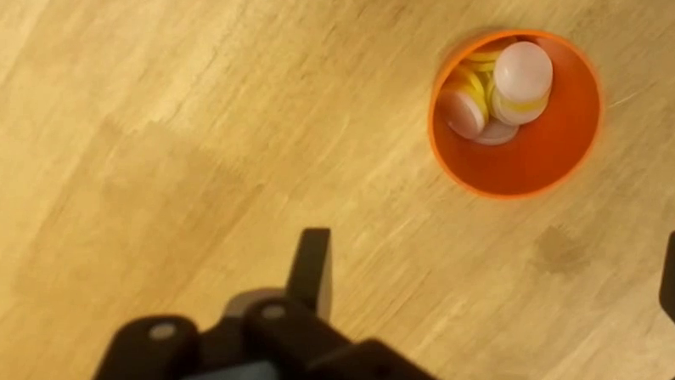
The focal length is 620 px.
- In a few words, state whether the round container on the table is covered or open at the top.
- Open at the top
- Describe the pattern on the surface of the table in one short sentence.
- The table has a light brown wood grain with some darker patches.
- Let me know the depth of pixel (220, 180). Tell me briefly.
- 38.0 cm or so.
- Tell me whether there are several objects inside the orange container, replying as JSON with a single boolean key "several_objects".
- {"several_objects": true}
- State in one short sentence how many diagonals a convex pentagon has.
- A convex pentagon has five diagonals.
